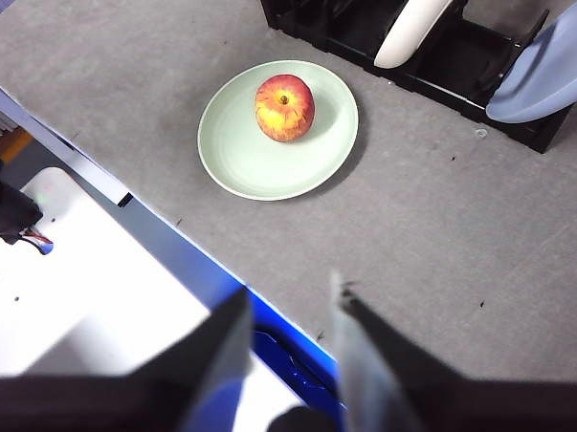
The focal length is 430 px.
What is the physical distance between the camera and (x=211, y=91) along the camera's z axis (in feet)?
1.940

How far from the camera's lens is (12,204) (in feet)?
1.717

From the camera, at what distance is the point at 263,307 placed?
476 mm

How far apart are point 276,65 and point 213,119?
10.7 cm

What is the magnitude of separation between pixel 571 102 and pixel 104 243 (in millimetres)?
507

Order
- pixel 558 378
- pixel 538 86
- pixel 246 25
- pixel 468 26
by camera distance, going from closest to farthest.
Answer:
1. pixel 558 378
2. pixel 538 86
3. pixel 468 26
4. pixel 246 25

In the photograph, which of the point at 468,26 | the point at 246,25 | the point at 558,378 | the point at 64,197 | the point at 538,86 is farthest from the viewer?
the point at 246,25

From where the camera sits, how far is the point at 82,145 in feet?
1.956

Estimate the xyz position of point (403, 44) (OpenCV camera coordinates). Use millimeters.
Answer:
(114, -171, 428)

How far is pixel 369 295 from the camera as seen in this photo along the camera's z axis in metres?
0.449

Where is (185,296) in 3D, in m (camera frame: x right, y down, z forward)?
(-0.116, 0.091, 0.487)

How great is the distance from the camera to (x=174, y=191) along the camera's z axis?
0.541 metres

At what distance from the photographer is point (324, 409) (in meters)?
0.418

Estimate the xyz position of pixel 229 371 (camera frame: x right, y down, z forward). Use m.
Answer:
(-0.013, 0.034, 0.094)

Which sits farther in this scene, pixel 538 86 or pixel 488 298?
pixel 538 86

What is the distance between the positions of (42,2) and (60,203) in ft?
1.323

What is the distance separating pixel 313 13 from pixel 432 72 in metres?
0.181

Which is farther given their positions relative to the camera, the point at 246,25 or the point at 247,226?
the point at 246,25

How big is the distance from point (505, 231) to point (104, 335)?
1.459 ft

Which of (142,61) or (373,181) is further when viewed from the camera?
(142,61)

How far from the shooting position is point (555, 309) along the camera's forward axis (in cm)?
40.8

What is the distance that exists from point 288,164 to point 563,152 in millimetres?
302

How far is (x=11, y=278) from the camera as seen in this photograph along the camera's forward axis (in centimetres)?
53.4
